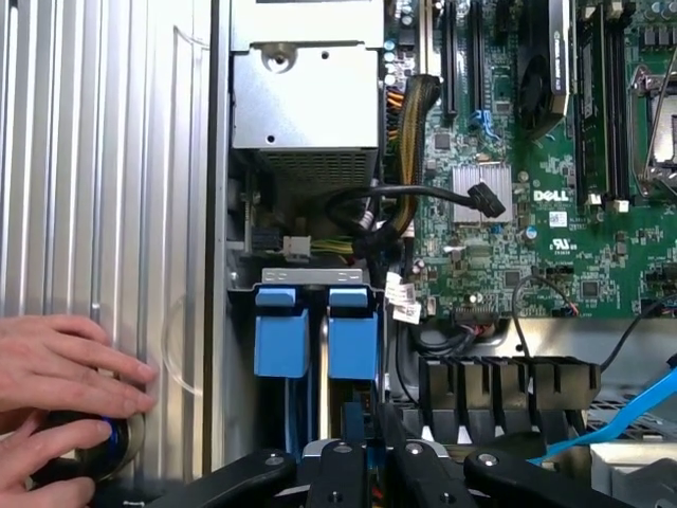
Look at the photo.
- pixel column 547, row 164 camera depth: 0.319 m.
- lens-to-power supply at column 305, row 95 distance: 0.177 m.
- depth separation the disk at column 351, row 332 to the ribbed side panel at column 105, row 159: 0.175 m.
- the ribbed side panel at column 105, row 159–the power supply at column 305, row 95 distance: 0.258 m.
- pixel column 666, row 331 camera distance: 0.322 m.
- direct distance the disk at column 351, row 332–pixel column 163, row 343: 0.226 m.
- measured distance pixel column 666, row 331 to pixel column 87, row 239: 0.478 m.
